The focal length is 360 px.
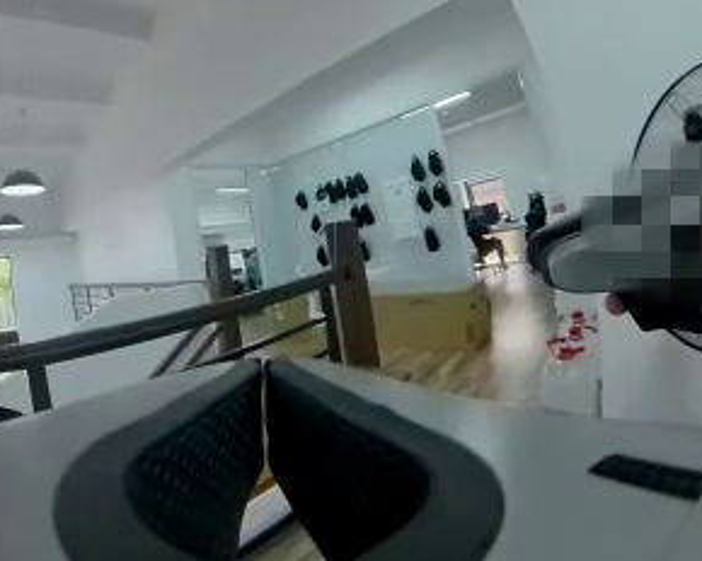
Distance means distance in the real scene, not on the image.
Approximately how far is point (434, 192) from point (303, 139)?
5.268 ft

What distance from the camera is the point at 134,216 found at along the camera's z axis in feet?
13.064

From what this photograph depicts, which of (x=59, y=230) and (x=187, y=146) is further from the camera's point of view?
(x=59, y=230)

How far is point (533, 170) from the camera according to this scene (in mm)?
6203

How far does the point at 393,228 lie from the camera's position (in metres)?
4.008

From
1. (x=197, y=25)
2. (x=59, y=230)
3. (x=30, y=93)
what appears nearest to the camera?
(x=197, y=25)

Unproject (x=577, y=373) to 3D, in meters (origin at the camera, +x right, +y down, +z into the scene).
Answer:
(0.985, 0.433, 1.588)

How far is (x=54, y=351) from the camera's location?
2.978 ft

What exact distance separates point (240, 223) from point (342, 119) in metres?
2.431

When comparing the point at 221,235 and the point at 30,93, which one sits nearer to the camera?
the point at 30,93

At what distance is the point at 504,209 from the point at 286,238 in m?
4.163

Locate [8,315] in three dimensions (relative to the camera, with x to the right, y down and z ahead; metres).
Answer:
(-5.179, 0.893, 4.247)

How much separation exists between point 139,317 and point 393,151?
2.966m

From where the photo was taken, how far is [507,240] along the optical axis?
6682 millimetres

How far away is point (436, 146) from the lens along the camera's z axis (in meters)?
3.526

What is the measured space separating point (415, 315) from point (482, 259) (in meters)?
3.678

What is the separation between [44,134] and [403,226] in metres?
5.217

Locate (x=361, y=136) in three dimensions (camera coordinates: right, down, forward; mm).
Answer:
(169, -1605, 3955)

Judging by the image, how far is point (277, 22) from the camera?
76.34 inches

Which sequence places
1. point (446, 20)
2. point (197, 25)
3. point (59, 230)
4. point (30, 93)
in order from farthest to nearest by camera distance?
point (59, 230), point (30, 93), point (197, 25), point (446, 20)

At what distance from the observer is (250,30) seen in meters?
2.079

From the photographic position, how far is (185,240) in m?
3.734

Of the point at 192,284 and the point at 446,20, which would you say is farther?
the point at 192,284
